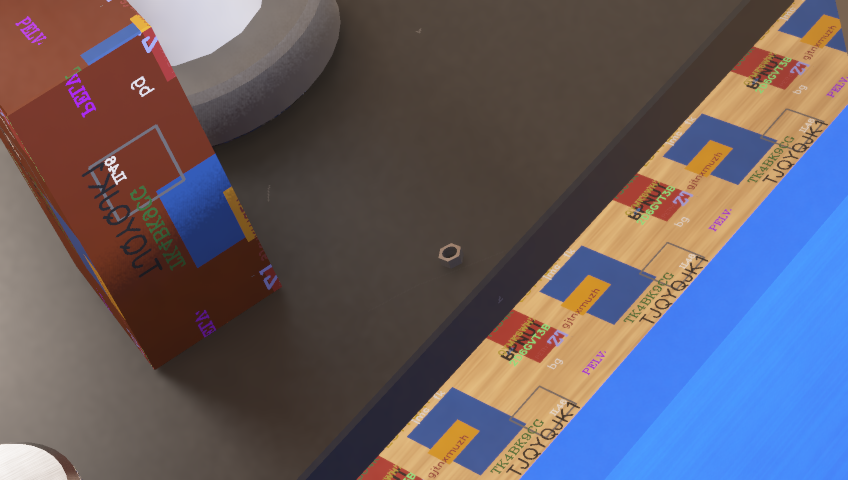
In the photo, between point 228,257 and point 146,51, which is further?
point 228,257

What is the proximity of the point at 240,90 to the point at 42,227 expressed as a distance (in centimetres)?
12.0

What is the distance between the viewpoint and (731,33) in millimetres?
1063

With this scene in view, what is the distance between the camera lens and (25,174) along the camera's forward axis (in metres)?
1.01

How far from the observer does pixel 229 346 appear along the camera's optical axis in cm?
100.5

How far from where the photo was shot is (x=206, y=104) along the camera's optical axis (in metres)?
1.08

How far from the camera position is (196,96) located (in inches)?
42.58

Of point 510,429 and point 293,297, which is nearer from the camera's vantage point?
point 293,297

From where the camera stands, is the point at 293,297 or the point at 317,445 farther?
the point at 293,297

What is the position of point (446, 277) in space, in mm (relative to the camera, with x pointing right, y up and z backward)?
(10, -17, -995)

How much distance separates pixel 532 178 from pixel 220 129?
16.6 cm

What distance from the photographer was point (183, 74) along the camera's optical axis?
43.10 inches

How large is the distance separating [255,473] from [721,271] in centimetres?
38.6

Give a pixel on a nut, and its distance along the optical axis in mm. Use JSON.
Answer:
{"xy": [448, 252], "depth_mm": 1002}

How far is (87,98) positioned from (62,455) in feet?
0.50

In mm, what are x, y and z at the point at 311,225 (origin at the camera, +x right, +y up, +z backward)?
(-52, 7, -1045)

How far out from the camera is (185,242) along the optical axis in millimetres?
979

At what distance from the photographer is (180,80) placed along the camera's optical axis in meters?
1.09
